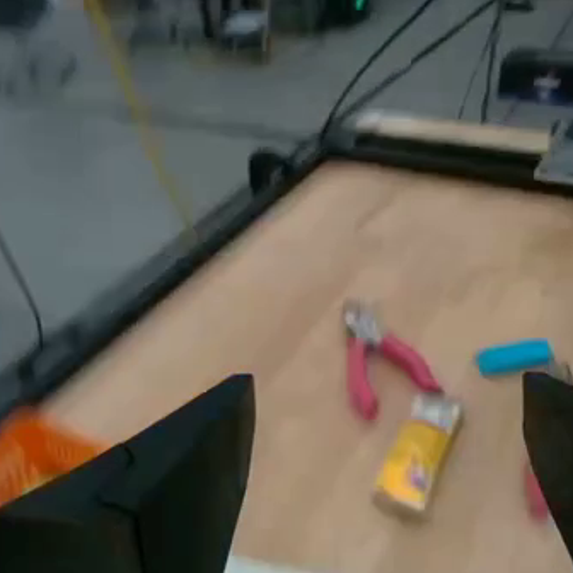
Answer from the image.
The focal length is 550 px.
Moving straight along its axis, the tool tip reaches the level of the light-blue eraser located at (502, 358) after 30 centimetres.
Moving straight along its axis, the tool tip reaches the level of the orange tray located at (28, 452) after 22 centimetres.
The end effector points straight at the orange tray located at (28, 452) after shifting 22 centimetres to the left and 17 centimetres down.
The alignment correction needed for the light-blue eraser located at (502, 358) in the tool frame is 12 centimetres to the right and 14 centimetres down.
